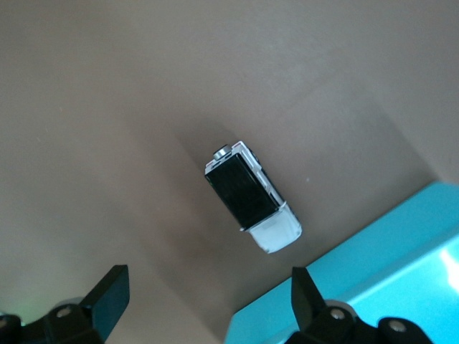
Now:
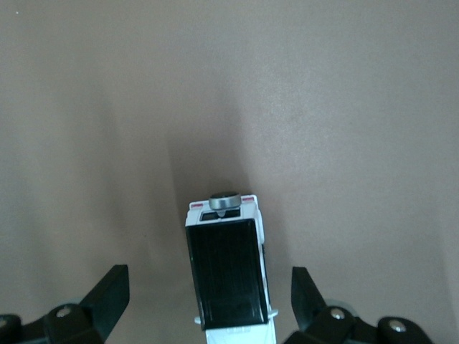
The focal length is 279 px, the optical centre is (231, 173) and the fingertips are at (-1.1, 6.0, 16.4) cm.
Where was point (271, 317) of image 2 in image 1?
[283, 206]
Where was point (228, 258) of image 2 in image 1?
[236, 181]
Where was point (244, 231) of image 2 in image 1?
[237, 161]
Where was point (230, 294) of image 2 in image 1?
[248, 201]
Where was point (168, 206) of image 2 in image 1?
[195, 173]
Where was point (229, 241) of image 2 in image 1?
[231, 172]
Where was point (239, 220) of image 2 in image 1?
[230, 157]
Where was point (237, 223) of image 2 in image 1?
[229, 159]
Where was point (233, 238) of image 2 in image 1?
[232, 168]
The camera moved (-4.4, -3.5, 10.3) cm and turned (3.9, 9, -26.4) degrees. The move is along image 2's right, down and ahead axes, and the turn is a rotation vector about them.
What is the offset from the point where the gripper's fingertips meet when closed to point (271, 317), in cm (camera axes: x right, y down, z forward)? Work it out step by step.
Same point in image 1: (283, 206)
Lens distortion: small
Corrected for the turn = (283, 206) rotated by (-3.9, -9, 26.4) degrees = (216, 234)
Shift in y = 234 − 317 = -83 px
Pixels from centre = 234 − 173 = 61 px
Depth = (focal length × move down − pixels from centre × move ahead) / shift = (279 × (-3.5) − 61 × 10.3) / (-83) = (-976.5 − 628.3) / (-83) = -1604.8 / (-83) = 19.3 cm
Right of the camera = (x − centre x) × depth / focal length = (271 − 231) × 19.3 / 279 = 2.8 cm
Down from the camera = (y − centre y) × depth / focal length = (317 − 173) × 19.3 / 279 = 10.0 cm
Offset = (right, down, depth) − fingertips = (2.8, 10.0, 19.3) − (-1.1, 6.0, 16.4) = (3.9, 4.0, 2.9) cm
Between the fingers? no
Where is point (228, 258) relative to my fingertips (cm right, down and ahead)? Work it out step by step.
Same point in image 1: (236, 181)
Lens distortion: small
Corrected for the turn = (236, 181) rotated by (-3.9, -9, 26.4) degrees = (185, 191)
Shift in y = 191 − 258 = -67 px
Pixels from centre = 191 − 173 = 18 px
Depth = (focal length × move down − pixels from centre × move ahead) / shift = (279 × (-3.5) − 18 × 10.3) / (-67) = (-976.5 − 185.4) / (-67) = -1161.9 / (-67) = 17.3 cm
Right of the camera = (x − centre x) × depth / focal length = (228 − 231) × 17.3 / 279 = -0.2 cm
Down from the camera = (y − centre y) × depth / focal length = (258 − 173) × 17.3 / 279 = 5.3 cm
Offset = (right, down, depth) − fingertips = (-0.2, 5.3, 17.3) − (-1.1, 6.0, 16.4) = (0.9, -0.7, 0.9) cm
Between the fingers? maybe
